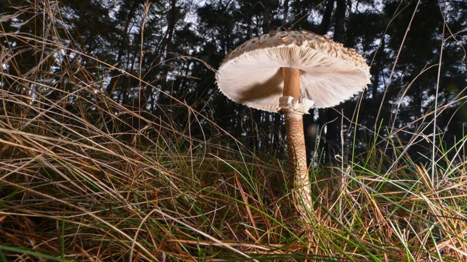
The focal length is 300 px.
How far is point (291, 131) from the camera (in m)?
0.321
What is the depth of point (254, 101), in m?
0.405
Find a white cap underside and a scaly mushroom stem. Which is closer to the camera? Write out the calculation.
White cap underside: at (268, 76), depth ≈ 36.9 cm
Scaly mushroom stem: at (297, 144), depth ≈ 31.1 cm
Comparison: 31.1 < 36.9
Closer to the camera: scaly mushroom stem
